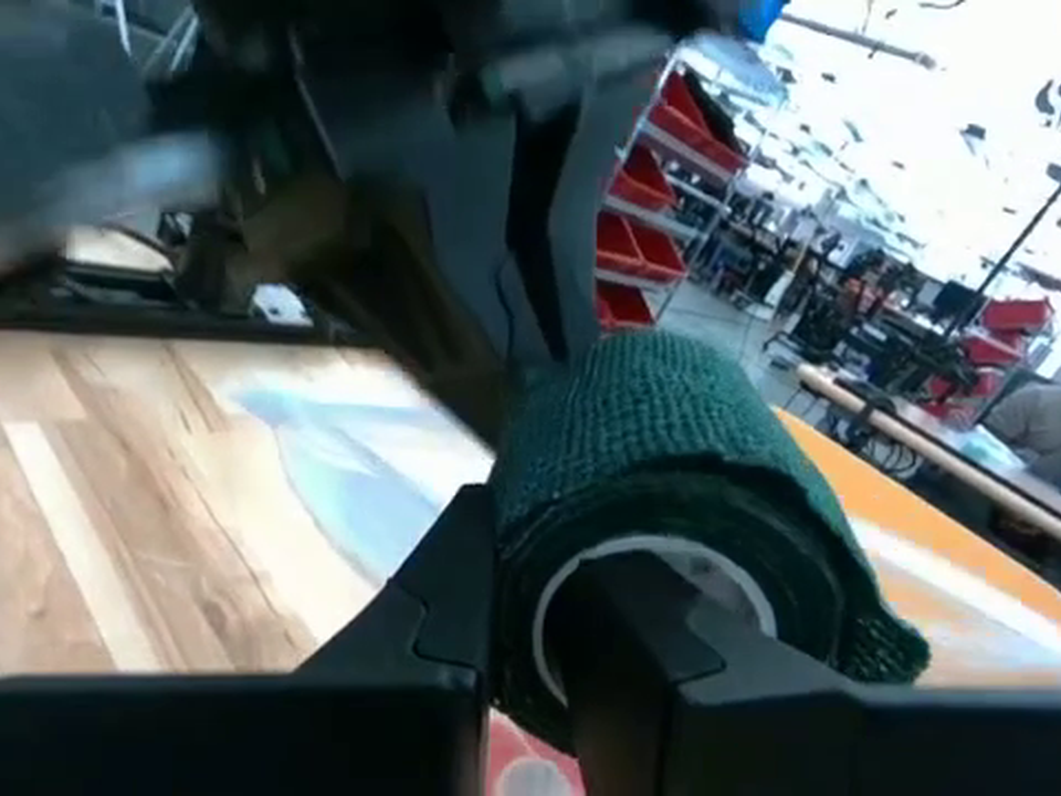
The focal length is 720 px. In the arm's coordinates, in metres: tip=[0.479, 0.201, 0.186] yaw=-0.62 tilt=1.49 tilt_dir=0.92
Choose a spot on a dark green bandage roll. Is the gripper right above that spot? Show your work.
Dark green bandage roll: at (677, 498)
Where the gripper would land: (528, 525)
Gap right in the picture ≈ 0.009 m
Gap up in the picture ≈ -0.018 m (measured parallel to the ground, though from here the point appears above the landing spot)
Picture right, in the arm's axes = (cos(yaw), sin(yaw)) = (cos(-0.62), sin(-0.62)) = (0.814, -0.581)
Picture up, in the arm's axes = (-sin(yaw), cos(yaw)) = (0.581, 0.814)
Move = gap right * picture right + gap up * picture up = 0.009 * (0.814, -0.581) + (-0.018) * (0.581, 0.814) = (-0.003, -0.020) m
Target = tip + move = (0.479, 0.201) + (-0.003, -0.020) = (0.476, 0.181) m
Length of the move = sqrt((-0.003)^2 + (-0.020)^2) = 0.02022 m
Lined up (within 0.02 m)? 0.02022 >= 0.02, so no
